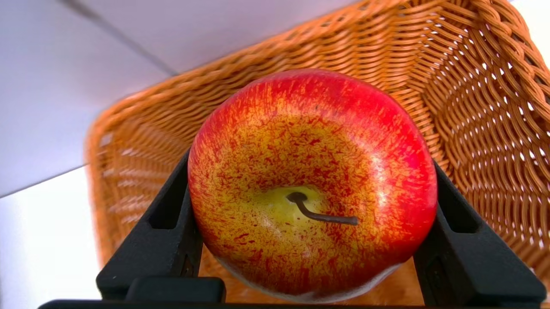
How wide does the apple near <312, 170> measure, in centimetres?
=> Somewhere near 6.7 cm.
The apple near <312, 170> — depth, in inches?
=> Somewhere near 2.9 in.
